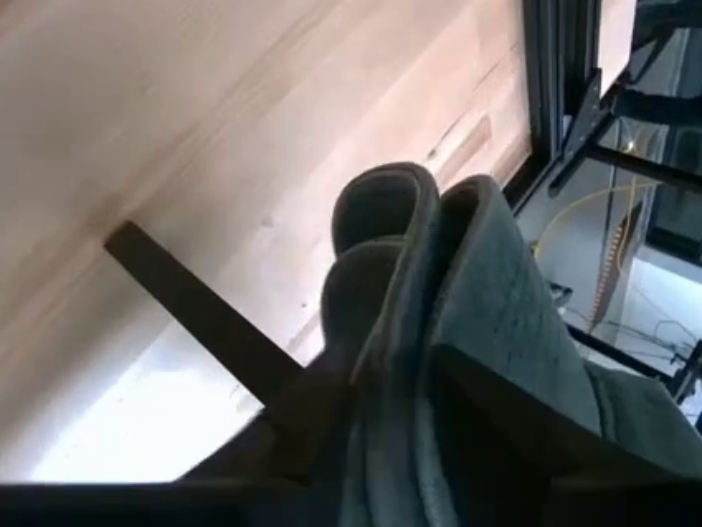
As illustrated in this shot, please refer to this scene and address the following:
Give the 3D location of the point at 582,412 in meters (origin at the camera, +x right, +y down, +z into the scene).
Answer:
(0.058, 0.037, 0.134)

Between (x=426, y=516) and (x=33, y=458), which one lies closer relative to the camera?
(x=426, y=516)

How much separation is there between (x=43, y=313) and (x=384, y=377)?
0.176 m

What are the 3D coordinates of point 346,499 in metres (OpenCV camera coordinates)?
(-0.001, 0.035, 0.079)

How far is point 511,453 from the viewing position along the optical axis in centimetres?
6.6

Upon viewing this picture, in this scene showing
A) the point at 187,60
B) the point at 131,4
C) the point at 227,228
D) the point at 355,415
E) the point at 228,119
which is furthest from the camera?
the point at 227,228

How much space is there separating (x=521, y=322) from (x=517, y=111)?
35.7 cm

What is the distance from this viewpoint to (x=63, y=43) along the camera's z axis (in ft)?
0.566

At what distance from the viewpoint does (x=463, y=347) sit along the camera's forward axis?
10.4 cm

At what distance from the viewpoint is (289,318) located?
330mm

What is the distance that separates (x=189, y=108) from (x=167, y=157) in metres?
0.022

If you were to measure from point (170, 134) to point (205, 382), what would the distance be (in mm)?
145

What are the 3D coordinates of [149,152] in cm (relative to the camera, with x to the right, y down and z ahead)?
(-8.0, -4.4, 21.2)

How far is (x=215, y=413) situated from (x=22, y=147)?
0.193 m

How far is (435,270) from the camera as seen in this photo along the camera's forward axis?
0.103 m

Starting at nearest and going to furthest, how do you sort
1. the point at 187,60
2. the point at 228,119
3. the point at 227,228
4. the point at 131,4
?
1. the point at 131,4
2. the point at 187,60
3. the point at 228,119
4. the point at 227,228

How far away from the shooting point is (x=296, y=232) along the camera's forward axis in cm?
29.9

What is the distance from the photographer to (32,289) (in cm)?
20.1

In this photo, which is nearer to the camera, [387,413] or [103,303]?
[387,413]

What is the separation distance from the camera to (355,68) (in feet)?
0.909

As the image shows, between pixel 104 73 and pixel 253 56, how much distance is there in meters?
0.065

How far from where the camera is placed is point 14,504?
0.034 m
